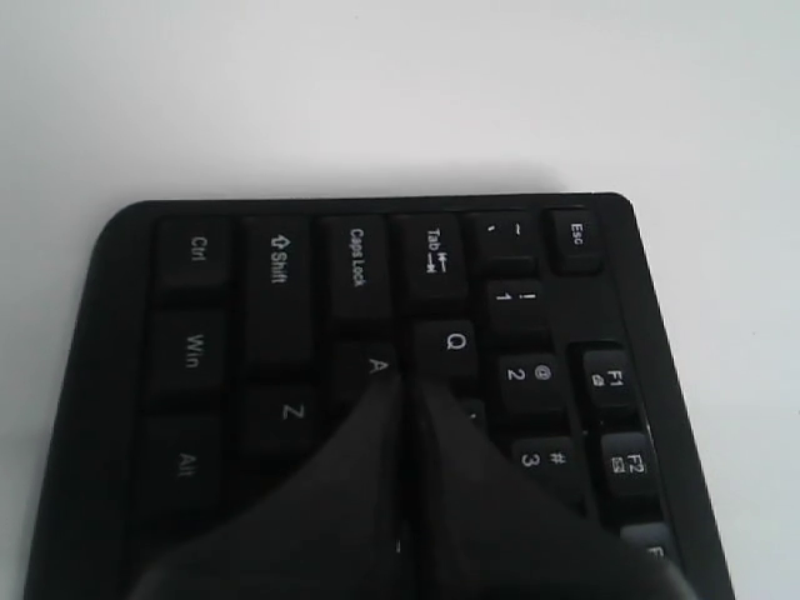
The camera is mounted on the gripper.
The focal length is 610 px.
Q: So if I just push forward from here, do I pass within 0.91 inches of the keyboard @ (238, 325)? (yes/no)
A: No.
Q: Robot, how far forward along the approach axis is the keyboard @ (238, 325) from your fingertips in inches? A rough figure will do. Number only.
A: 1
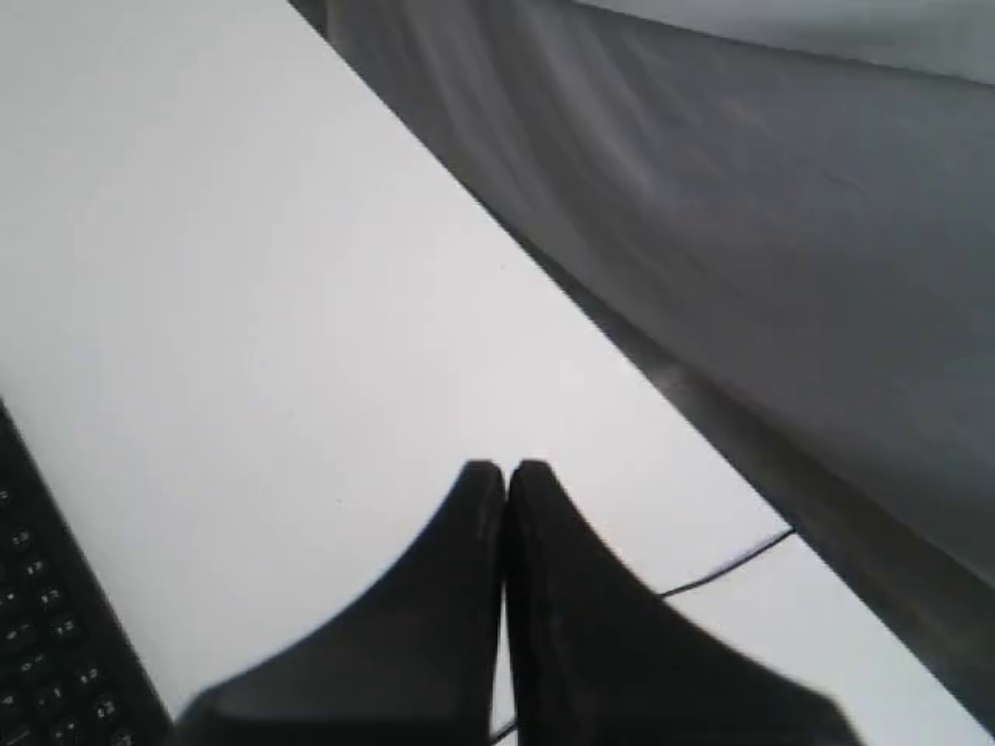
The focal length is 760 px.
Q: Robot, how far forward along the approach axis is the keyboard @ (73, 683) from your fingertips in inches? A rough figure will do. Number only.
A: 8
